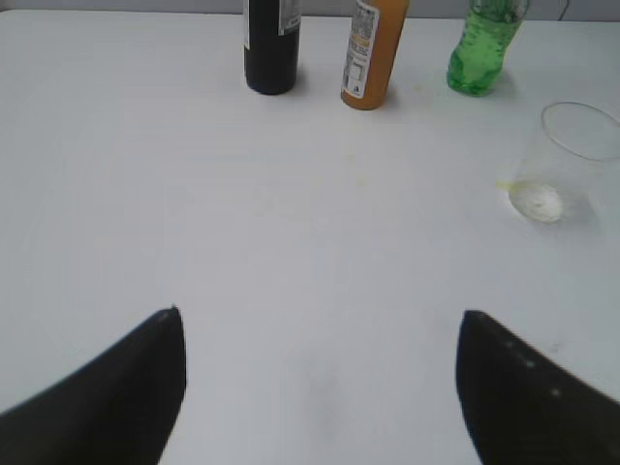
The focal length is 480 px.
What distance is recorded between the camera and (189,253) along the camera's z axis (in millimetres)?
386

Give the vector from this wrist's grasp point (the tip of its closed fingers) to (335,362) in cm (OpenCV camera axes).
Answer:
(1.6, 7.1, 21.6)

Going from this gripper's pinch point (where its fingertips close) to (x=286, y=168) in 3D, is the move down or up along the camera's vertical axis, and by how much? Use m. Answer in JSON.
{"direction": "up", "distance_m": 0.079}

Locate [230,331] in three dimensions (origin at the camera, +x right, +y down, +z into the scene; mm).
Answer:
(-58, 83, 345)

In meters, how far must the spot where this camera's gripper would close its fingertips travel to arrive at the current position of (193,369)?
0.232

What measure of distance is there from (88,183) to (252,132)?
162 millimetres

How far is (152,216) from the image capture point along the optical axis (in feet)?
1.336

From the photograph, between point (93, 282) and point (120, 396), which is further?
point (93, 282)

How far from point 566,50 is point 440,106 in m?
0.247

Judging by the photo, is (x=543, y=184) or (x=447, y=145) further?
(x=447, y=145)

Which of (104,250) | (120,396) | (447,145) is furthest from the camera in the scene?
(447,145)

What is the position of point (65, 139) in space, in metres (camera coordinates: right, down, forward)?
(-0.233, -0.073, 0.457)

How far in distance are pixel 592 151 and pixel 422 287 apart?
20.1 cm

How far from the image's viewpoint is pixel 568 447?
70 millimetres

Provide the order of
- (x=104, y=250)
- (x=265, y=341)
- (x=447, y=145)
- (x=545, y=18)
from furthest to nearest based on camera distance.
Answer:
(x=545, y=18) > (x=447, y=145) > (x=104, y=250) > (x=265, y=341)

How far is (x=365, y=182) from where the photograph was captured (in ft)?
1.501

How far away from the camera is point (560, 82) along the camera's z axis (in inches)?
23.79

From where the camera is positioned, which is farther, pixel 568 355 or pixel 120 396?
pixel 568 355

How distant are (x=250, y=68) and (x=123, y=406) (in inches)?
18.70

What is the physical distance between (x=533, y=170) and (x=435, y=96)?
0.569 ft

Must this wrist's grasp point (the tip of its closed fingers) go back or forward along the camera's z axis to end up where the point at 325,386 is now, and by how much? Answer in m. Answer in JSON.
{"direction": "forward", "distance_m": 0.205}

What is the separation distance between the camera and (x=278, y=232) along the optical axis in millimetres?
408

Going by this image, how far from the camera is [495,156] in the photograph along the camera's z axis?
49.9 cm

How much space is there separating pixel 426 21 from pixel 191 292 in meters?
0.521

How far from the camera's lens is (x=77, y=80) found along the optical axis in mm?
517

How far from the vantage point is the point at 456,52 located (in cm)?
55.7

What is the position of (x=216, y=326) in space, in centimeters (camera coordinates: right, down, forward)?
(-6.8, 8.0, 34.7)
